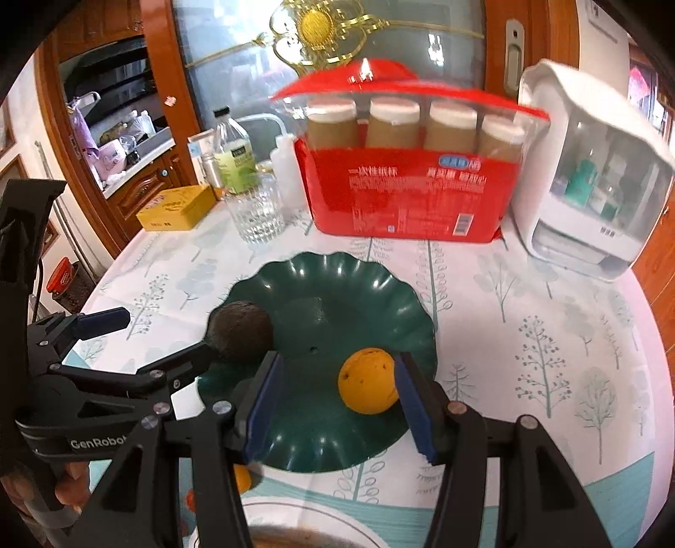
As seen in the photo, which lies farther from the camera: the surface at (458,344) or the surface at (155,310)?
The surface at (155,310).
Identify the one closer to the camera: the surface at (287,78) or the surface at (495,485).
The surface at (495,485).
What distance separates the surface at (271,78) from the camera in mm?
370 millimeters.
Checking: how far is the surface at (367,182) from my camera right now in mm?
281 millimeters.
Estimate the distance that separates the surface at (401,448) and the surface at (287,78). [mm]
601 millimeters.
